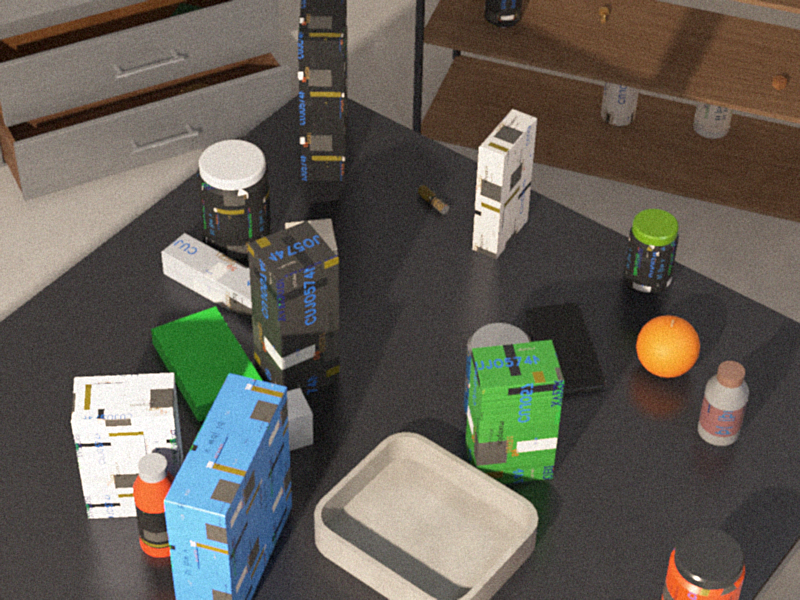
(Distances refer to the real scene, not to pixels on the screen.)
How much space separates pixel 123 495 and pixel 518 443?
0.44 meters

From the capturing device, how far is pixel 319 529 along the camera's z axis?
1.88m

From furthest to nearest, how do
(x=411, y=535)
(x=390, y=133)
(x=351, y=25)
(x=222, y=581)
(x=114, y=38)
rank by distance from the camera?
(x=351, y=25)
(x=114, y=38)
(x=390, y=133)
(x=411, y=535)
(x=222, y=581)

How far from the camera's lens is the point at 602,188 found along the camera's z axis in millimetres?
3293

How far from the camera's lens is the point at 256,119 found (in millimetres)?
3357

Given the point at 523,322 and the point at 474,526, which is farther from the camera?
the point at 523,322

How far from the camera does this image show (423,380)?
2087 millimetres

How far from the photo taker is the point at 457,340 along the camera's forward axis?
2.13 m

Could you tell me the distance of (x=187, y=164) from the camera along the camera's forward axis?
130.76 inches

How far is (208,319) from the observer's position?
211.5cm

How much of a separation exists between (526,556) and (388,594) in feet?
0.52

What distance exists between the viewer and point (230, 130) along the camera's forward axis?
3.35 m

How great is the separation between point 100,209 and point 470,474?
1478 millimetres

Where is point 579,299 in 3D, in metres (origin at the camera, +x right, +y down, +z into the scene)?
(0.224, -0.001, 2.188)

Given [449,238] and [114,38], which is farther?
[114,38]

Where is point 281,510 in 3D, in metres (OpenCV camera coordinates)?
(-0.129, 0.229, 1.904)

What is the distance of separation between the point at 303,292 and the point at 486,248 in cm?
36.5

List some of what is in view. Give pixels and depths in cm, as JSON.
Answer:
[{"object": "box", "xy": [504, 183], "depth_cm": 215.3}, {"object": "jar", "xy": [651, 251], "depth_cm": 214.0}]
